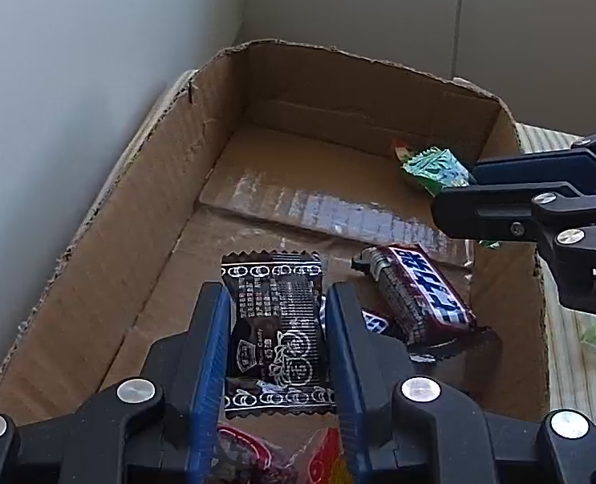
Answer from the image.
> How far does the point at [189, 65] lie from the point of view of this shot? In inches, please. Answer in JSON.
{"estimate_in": 17.4}
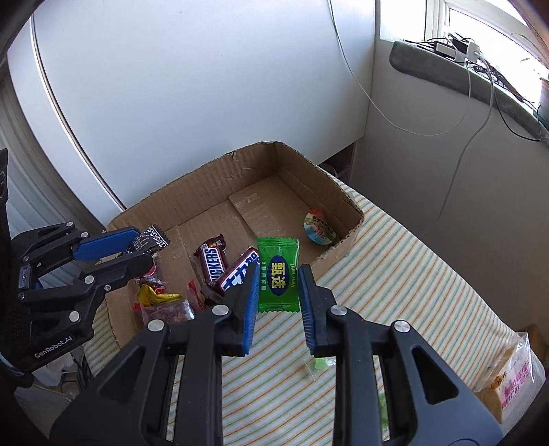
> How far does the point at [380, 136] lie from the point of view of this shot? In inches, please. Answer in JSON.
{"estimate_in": 20.7}
